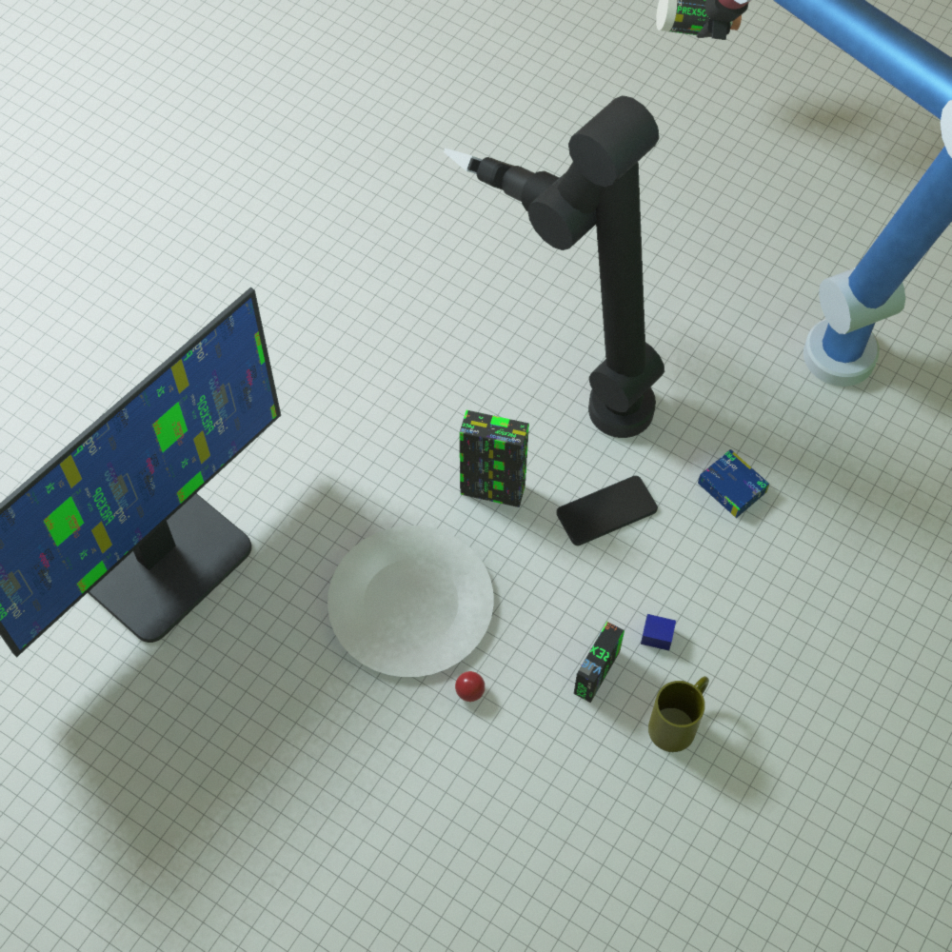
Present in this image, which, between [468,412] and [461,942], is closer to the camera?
[461,942]

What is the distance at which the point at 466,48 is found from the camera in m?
2.793

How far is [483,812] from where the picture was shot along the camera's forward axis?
2107 millimetres

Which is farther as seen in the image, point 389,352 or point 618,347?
point 389,352

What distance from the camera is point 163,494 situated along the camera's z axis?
7.041ft

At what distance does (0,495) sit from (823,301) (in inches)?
50.69

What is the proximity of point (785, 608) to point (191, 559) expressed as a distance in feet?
2.882

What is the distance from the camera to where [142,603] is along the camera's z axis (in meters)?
2.248

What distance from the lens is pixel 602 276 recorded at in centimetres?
213.0

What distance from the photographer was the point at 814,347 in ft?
7.995

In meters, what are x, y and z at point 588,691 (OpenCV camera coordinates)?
(0.158, 0.301, 2.152)

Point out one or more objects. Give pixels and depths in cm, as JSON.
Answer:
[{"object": "monitor", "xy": [140, 490], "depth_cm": 208.9}, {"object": "block", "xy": [658, 632], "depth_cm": 220.2}]

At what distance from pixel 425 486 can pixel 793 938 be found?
0.838m

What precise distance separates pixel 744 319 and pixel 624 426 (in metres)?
0.309

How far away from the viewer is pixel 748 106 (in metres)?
2.727

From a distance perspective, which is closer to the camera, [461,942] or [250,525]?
[461,942]

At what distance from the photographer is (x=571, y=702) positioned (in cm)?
218.5

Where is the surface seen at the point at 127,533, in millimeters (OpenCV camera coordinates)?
(-483, 80, 2132)
